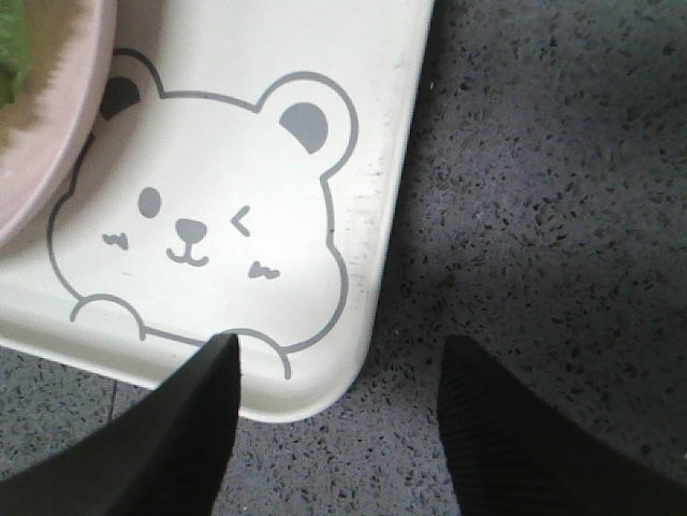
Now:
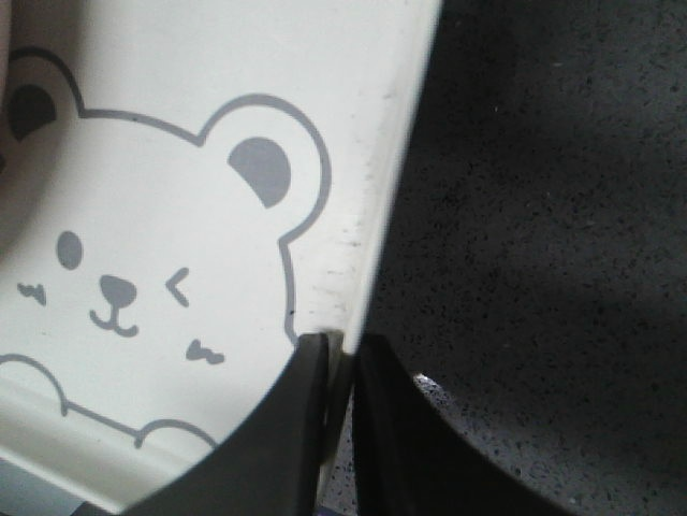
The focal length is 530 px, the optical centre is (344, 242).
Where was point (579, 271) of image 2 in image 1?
[545, 305]
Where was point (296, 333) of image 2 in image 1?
moved
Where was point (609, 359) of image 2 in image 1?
[587, 419]
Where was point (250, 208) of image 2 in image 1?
moved
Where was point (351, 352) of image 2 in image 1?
on the gripper
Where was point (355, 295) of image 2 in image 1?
moved
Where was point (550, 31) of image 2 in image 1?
out of view
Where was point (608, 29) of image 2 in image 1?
out of view
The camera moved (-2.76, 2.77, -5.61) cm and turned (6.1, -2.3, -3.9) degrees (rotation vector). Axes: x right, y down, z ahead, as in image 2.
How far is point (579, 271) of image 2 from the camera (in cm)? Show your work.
Same point in image 1: (545, 305)
Lens distortion: small
Corrected for the turn = (545, 305) rotated by (-6.1, 2.3, 3.9) degrees = (567, 380)
Disparity in y = 380 - 271 = 109 px
Pixels from centre = 380 - 242 = 138 px
Depth = (focal length · move down - pixels from centre · move ahead) / disparity = (530 · 2.77 - 138 · (-5.61)) / 109 = (1468.1 - (-774.18)) / 109 = 2242.28 / 109 = 20.6 cm
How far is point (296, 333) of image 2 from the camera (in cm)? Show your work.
Same point in image 1: it moved, so can't triangulate
Estimated depth ≈ 12.2 cm
